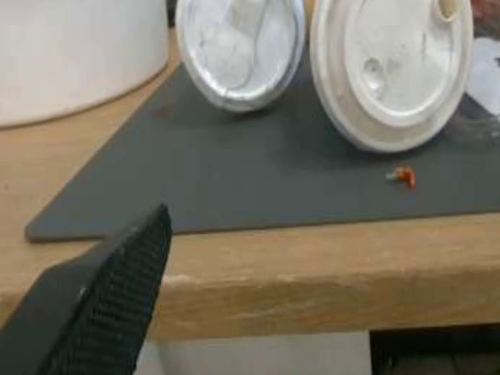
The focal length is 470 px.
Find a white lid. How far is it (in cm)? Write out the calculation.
Position in the image: (241, 8)
Opposite edges: (176, 31), (303, 15)
Size in pixels = √((303 - 176)² + (31 - 15)²) = 128 px
True size ≈ 8.3 cm
Depth = focal length · true size / size in pixels = 470 · 8.3 / 128 = 30.5 cm
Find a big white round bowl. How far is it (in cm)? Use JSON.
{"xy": [29, 37], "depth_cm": 34.6}
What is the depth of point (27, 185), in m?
0.295
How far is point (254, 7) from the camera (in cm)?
30.4
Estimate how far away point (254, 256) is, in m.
0.207
